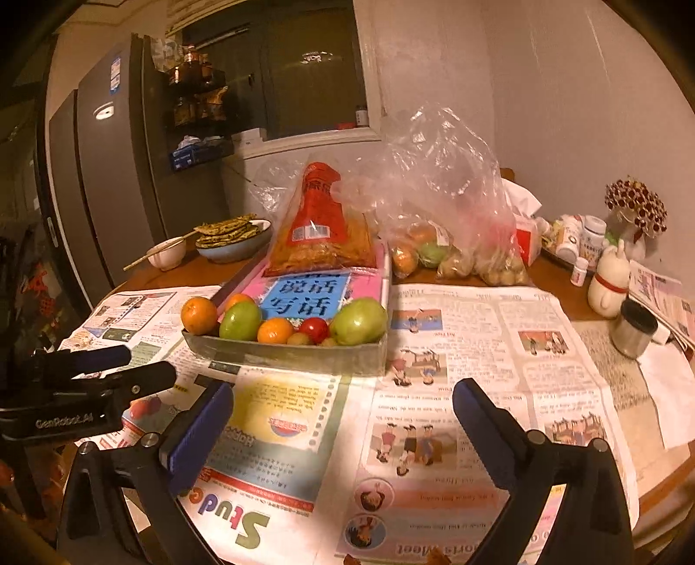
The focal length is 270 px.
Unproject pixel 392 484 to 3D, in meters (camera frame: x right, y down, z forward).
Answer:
(0.033, 0.126, 0.154)

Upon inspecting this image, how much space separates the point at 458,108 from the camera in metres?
1.021

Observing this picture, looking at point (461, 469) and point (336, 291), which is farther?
point (336, 291)

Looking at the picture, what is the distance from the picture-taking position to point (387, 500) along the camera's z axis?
144mm

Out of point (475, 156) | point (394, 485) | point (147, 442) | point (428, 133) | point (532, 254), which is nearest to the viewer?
point (147, 442)

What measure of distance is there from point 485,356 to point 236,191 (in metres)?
1.520

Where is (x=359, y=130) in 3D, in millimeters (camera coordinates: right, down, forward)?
(73, -887, 1159)

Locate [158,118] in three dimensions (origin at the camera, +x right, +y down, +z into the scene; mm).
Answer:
(-772, -769, 695)

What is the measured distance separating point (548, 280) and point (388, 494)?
0.416 metres

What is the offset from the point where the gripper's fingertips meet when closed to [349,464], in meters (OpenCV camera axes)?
(0.002, 0.082, 0.042)

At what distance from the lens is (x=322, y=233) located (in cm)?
39.3

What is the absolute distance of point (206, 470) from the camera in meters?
0.164

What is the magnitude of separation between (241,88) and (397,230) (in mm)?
1508

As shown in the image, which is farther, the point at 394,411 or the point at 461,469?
the point at 394,411

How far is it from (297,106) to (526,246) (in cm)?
137.9

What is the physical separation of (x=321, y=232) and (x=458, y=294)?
220 millimetres

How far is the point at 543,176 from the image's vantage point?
29.48 inches

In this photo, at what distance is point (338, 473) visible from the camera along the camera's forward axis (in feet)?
0.543

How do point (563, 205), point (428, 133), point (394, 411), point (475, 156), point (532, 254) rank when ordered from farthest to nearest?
point (563, 205) > point (532, 254) > point (428, 133) > point (475, 156) > point (394, 411)

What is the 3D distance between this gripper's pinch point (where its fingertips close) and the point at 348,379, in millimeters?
119

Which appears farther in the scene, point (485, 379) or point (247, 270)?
point (247, 270)

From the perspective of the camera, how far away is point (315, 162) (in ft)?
1.397

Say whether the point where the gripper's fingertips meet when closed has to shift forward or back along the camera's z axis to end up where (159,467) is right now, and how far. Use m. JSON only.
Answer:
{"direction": "back", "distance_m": 0.077}

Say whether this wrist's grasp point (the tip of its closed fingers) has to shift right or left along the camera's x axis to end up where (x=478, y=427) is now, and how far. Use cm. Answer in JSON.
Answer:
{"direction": "right", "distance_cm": 4.8}

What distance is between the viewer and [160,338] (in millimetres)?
318

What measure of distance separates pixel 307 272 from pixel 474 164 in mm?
292

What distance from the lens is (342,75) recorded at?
3.390 feet
